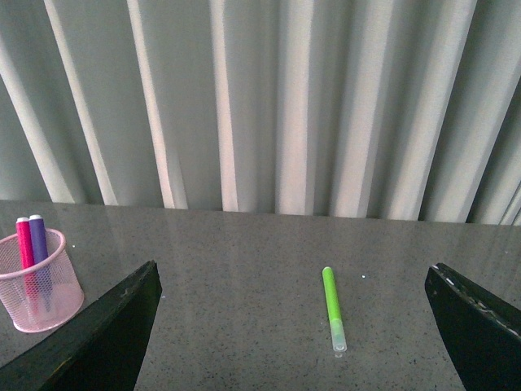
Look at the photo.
Q: how to center the jaws on the green marker? left or right, up or down, how much
A: Right 86 millimeters, down 264 millimeters
Q: gripper has to go right for the pink pen?
A: Nope
Q: What's the approach-axis offset to the green marker from the fingertips?
A: Roughly 233 millimeters
Q: Ignoring left-right and up-down, how far ahead of the fingers along the gripper's axis is the pink pen?
A: Roughly 248 millimeters
